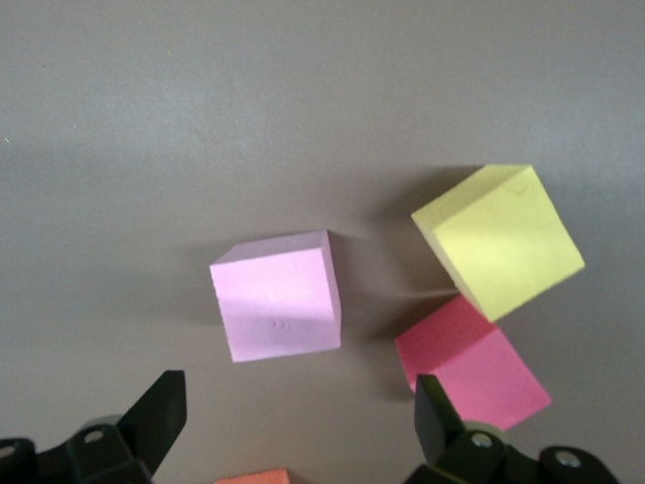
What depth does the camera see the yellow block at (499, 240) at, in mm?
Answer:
Around 206 mm.
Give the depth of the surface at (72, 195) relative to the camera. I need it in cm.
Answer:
Around 26.8 cm.
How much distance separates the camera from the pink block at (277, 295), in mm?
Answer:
Around 217 mm.
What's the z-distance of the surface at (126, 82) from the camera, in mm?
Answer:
Around 251 mm.
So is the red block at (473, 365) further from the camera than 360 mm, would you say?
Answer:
Nope.
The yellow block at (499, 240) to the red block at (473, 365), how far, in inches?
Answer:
Around 2.9 in.
